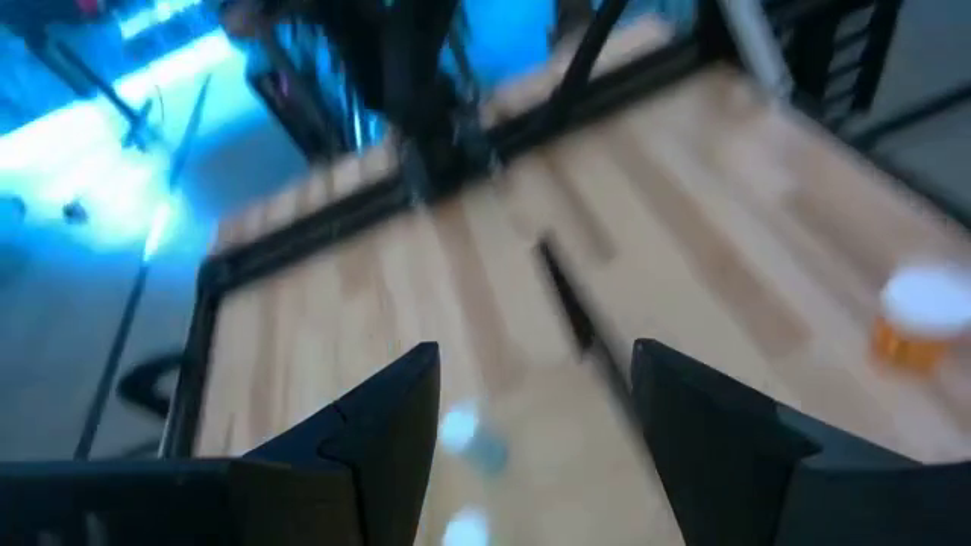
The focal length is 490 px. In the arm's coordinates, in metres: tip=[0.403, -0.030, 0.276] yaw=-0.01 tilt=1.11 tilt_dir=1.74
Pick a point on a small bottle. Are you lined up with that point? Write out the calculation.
Small bottle: pixel (926, 296)
Spot straight below the gripper: below the image
Offset right in the image ~ 0.196 m
Offset up in the image ~ 0.133 m
Image right, in the arm's axes = (cos(yaw), sin(yaw)) = (cos(-0.01), sin(-0.01)) = (1.000, -0.010)
Image up, in the arm's axes = (-sin(yaw), cos(yaw)) = (0.010, 1.000)
Move = offset right * image right + offset up * image up = 0.196 * (1.000, -0.010) + 0.133 * (0.010, 1.000) = (0.197, 0.131) m
Target = tip + move = (0.403, -0.030) + (0.197, 0.131) = (0.600, 0.101) m
Distance to move = sqrt(0.197**2 + 0.131**2) = 0.237 m
Lined up (within 0.02 m)? 0.237 >= 0.02, so no
